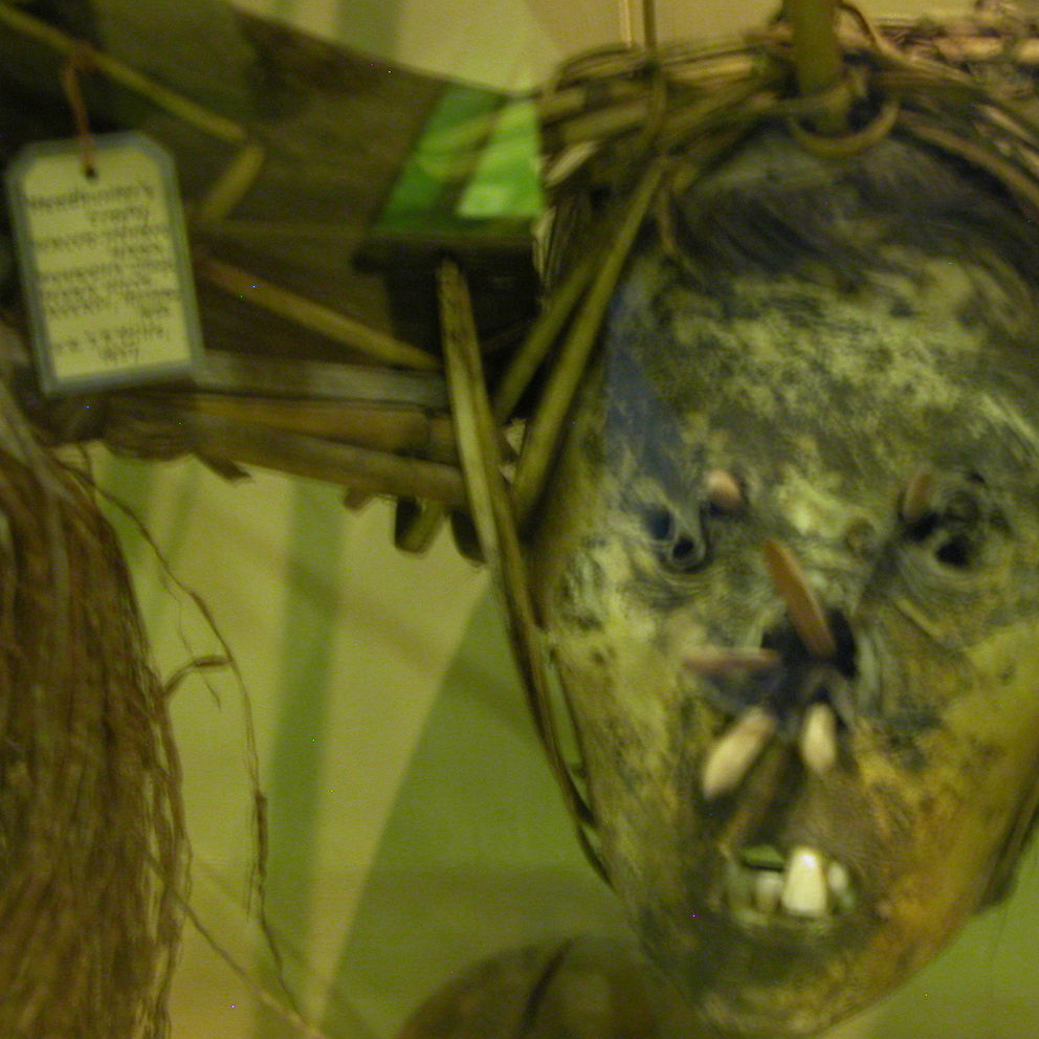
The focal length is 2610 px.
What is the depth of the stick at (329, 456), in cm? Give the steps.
Edge pixels: (193, 434), (465, 491)
True span ≈ 7.1 cm
Span in pixels = √((465 - 193)² + (491 - 434)²) = 278 px
Depth = focal length × true span / span in pixels = 2610 × 7.1 / 278 = 66.7 cm
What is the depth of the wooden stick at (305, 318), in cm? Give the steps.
Edge pixels: (196, 264), (437, 369)
True span ≈ 6.7 cm
Span in pixels = √((437 - 196)² + (369 - 264)²) = 263 px
Depth = focal length × true span / span in pixels = 2610 × 6.7 / 263 = 66.5 cm
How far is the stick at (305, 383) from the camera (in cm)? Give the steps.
Edge pixels: (198, 369), (447, 390)
True span ≈ 6.4 cm
Span in pixels = √((447 - 198)² + (390 - 369)²) = 250 px
Depth = focal length × true span / span in pixels = 2610 × 6.4 / 250 = 66.8 cm
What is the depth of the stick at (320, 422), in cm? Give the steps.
Edge pixels: (146, 394), (456, 446)
True span ≈ 8.0 cm
Span in pixels = √((456 - 146)² + (446 - 394)²) = 314 px
Depth = focal length × true span / span in pixels = 2610 × 8.0 / 314 = 66.5 cm
